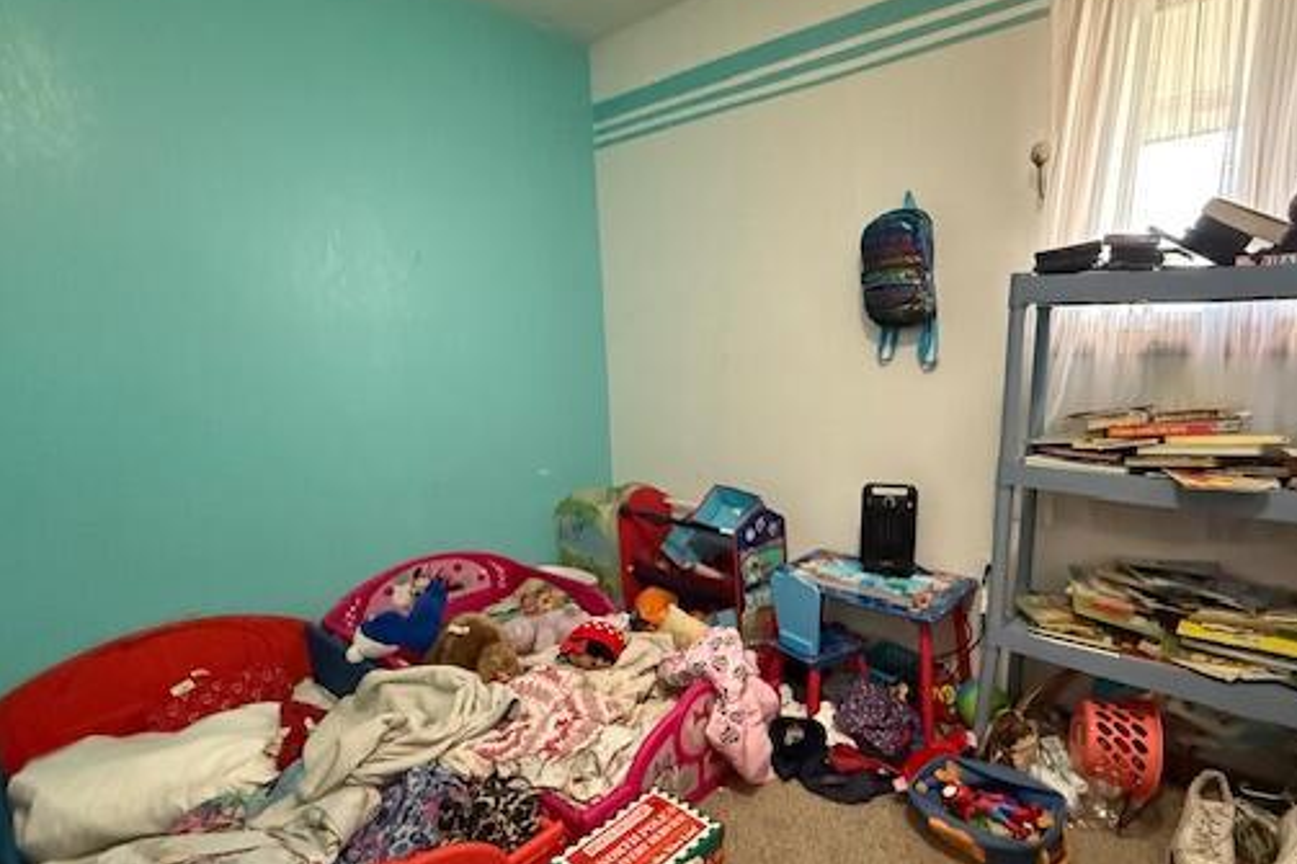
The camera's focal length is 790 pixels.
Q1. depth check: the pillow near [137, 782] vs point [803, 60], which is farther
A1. Point [803, 60] is farther.

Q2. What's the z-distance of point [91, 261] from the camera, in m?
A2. That's 1.519 m.

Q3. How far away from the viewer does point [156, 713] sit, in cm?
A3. It's roughly 163.9 cm from the lens.

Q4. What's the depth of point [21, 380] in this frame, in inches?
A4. Somewhere near 57.8 in.

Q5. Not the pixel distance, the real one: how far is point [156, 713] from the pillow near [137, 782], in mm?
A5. 315 mm

